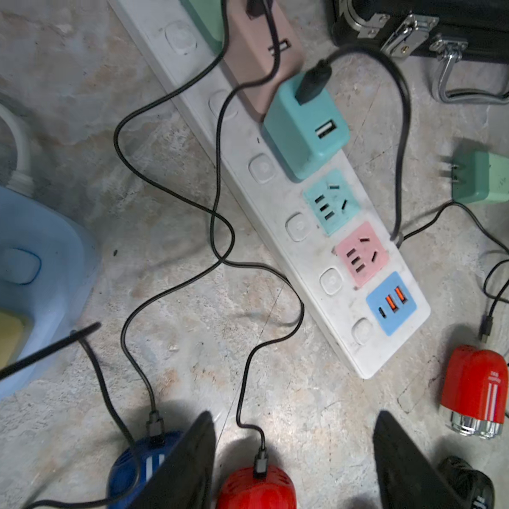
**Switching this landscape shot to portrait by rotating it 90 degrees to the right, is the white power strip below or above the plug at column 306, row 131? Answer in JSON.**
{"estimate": "above"}

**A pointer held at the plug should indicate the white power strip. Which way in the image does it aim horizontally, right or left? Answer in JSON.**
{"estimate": "left"}

